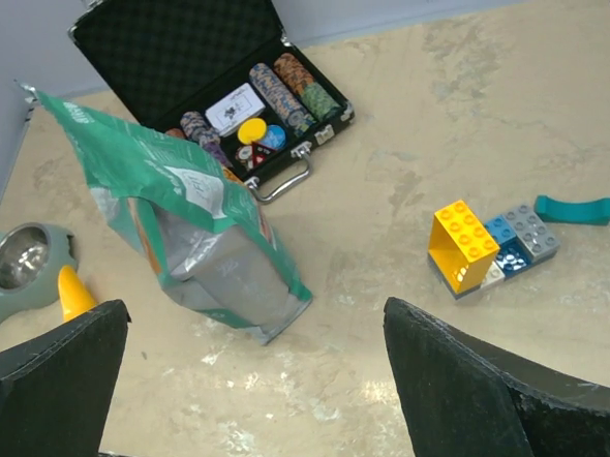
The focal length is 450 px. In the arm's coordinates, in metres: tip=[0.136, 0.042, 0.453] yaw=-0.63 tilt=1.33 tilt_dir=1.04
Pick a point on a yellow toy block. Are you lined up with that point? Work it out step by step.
Yellow toy block: pixel (462, 247)
Spot straight below the gripper: (398, 449)
Error right in the image ≈ 0.102 m
Error up in the image ≈ 0.167 m
Image right, in the arm's axes = (cos(yaw), sin(yaw)) = (cos(-0.63), sin(-0.63)) = (0.808, -0.589)
Image up, in the arm's axes = (-sin(yaw), cos(yaw)) = (0.589, 0.808)
Move = error right * image right + error up * image up = 0.102 * (0.808, -0.589) + 0.167 * (0.589, 0.808) = (0.181, 0.075) m
Target = tip + move = (0.136, 0.042) + (0.181, 0.075) = (0.317, 0.117) m
Distance to move = sqrt(0.181^2 + 0.075^2) = 0.196 m
Lined up (within 0.02 m)? 0.196 >= 0.02, so no
